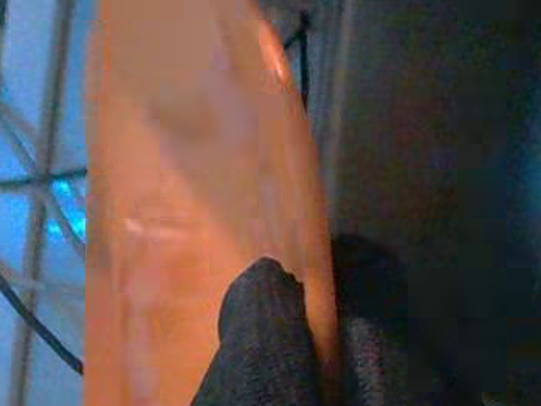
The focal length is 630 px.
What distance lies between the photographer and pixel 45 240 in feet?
1.57

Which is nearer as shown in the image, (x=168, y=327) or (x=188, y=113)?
(x=188, y=113)

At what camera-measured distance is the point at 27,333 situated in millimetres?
470

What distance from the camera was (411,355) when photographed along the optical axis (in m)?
0.07

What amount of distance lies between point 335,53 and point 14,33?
0.24 metres

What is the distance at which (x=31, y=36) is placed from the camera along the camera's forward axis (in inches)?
18.82

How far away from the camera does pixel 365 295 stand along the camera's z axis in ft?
0.26

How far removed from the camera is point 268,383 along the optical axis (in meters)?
0.07

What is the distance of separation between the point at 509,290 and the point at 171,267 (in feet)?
0.87

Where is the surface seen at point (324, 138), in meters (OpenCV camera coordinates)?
(0.037, -0.043, 0.433)

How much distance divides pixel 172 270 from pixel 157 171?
0.099 ft

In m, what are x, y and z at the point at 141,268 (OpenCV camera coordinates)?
(-0.043, 0.022, 0.208)

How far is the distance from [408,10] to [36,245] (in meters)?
0.32

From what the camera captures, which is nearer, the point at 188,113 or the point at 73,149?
the point at 188,113

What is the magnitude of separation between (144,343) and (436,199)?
0.27m

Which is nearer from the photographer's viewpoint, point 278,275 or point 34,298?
point 278,275

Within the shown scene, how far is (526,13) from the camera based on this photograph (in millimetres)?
442

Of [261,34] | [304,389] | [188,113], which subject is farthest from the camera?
[188,113]

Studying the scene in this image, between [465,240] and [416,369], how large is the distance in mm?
366

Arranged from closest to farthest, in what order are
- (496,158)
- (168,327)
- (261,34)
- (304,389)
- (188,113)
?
1. (304,389)
2. (261,34)
3. (188,113)
4. (168,327)
5. (496,158)

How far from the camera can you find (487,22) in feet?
1.44

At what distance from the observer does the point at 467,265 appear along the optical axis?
0.40 metres

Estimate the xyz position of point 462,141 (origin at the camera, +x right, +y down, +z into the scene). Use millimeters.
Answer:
(130, -41, 431)
